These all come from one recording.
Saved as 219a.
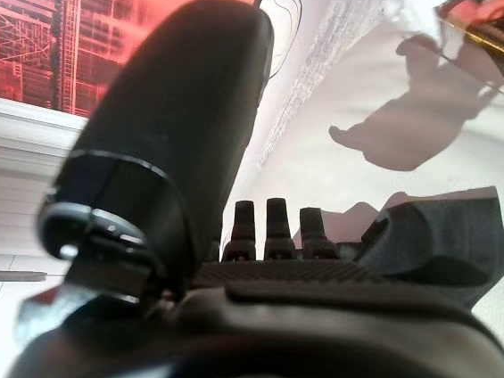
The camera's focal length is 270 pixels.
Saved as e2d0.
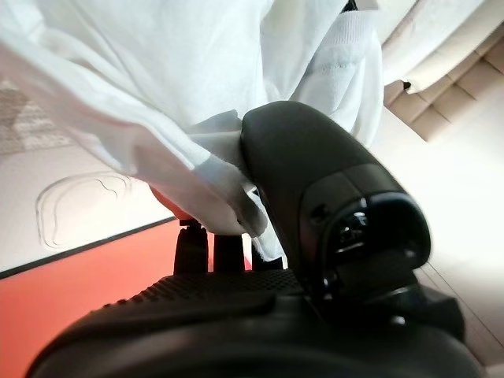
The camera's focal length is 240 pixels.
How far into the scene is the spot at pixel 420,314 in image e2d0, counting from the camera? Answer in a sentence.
Relative to the camera, the spot at pixel 420,314 in image e2d0 sits at a depth of 4.7 centimetres.
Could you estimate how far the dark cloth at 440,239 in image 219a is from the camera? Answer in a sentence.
Looking through the camera, the dark cloth at 440,239 in image 219a is about 24.4 centimetres away.
